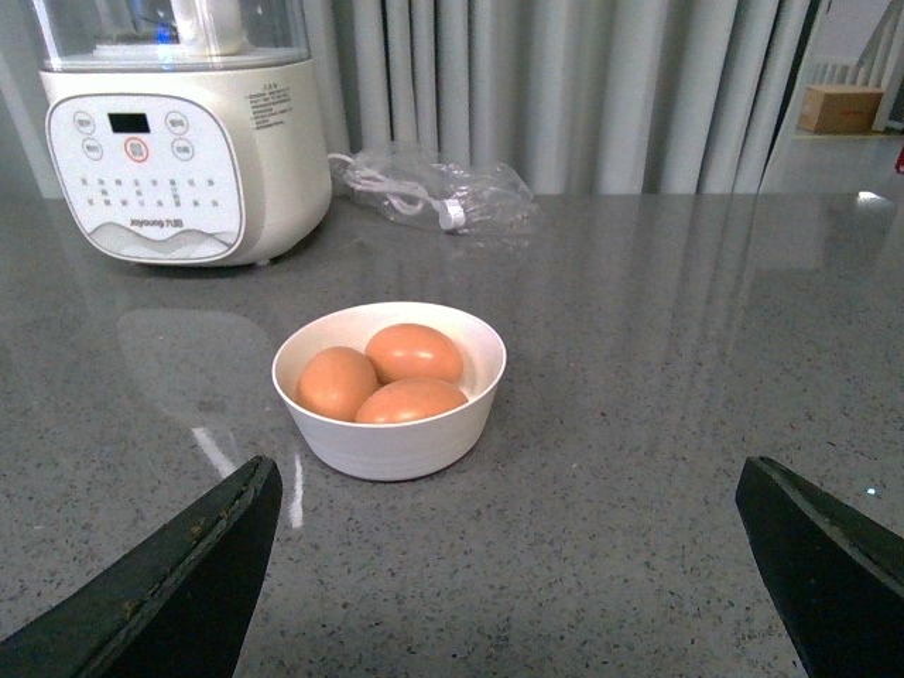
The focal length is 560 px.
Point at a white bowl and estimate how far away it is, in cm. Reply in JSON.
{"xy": [406, 451], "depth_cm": 25.0}
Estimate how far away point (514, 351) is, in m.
0.379
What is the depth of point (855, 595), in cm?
7.4
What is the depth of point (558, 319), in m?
0.417
